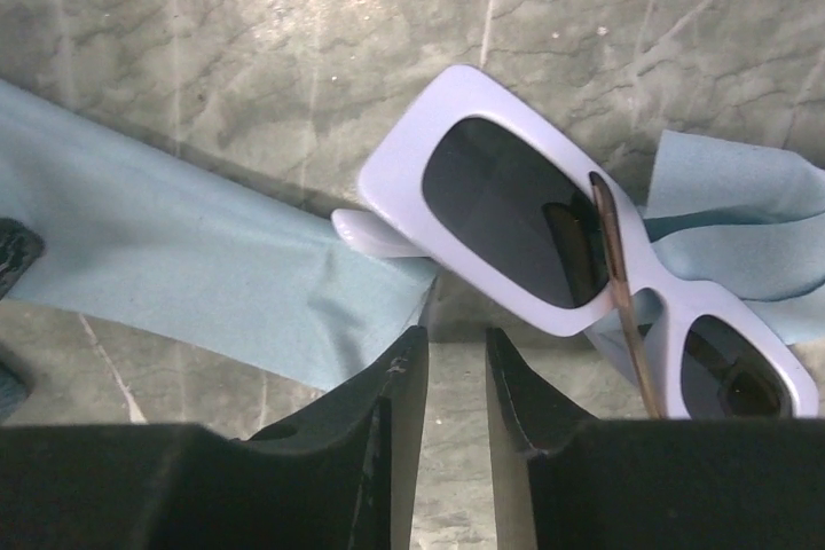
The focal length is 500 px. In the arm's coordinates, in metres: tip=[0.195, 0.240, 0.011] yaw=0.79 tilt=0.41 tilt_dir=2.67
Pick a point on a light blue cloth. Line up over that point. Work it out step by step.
Light blue cloth: pixel (185, 258)
Where the gripper would land: (455, 327)
Gap right in the picture ≈ -0.080 m
Gap up in the picture ≈ 0.021 m
Picture right, in the arm's axes = (cos(yaw), sin(yaw)) = (cos(0.79), sin(0.79)) = (0.704, 0.710)
Picture up, in the arm's axes = (-sin(yaw), cos(yaw)) = (-0.710, 0.704)
Move = gap right * picture right + gap up * picture up = -0.080 * (0.704, 0.710) + 0.021 * (-0.710, 0.704) = (-0.071, -0.042) m
Goal = tip + move = (0.195, 0.240) + (-0.071, -0.042) = (0.124, 0.198) m
Distance to move = sqrt((-0.071)^2 + (-0.042)^2) = 0.082 m
Lined up to begin with (within 0.02 m)? 0.082 >= 0.02, so no
